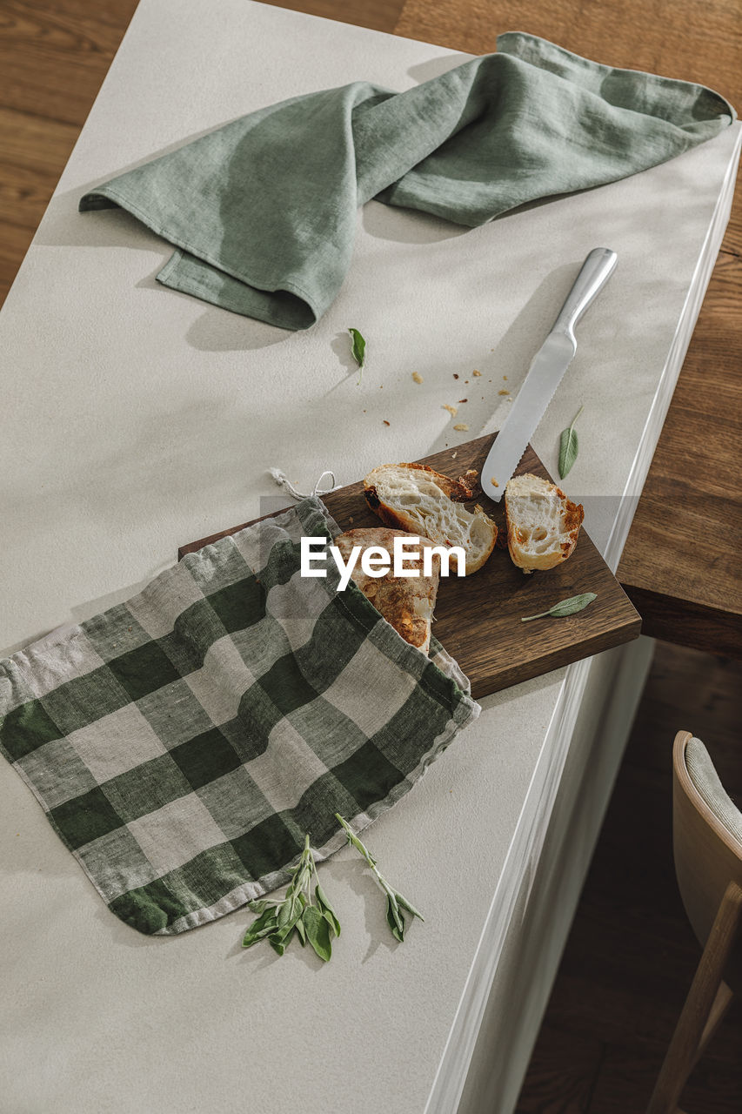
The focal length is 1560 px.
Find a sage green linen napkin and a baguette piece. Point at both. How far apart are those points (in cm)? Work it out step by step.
Sage green linen napkin: at (404, 157), depth ≈ 184.1 cm
Baguette piece: at (431, 509), depth ≈ 152.3 cm
Offset in the image plane ≈ 42.4 cm
Depth offset = 184.1 - 152.3 = 31.8 cm
Distance = sqrt(offset in the image plane^2 + depth offset^2) = sqrt(42.4^2 + 31.8^2) = 53.0 cm
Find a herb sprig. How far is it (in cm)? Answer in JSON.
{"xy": [391, 894], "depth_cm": 136.9}
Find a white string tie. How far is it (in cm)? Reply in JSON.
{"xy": [300, 494], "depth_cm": 160.9}
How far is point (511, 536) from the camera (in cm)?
150.5
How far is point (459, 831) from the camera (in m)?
1.425
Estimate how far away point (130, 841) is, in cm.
138.3
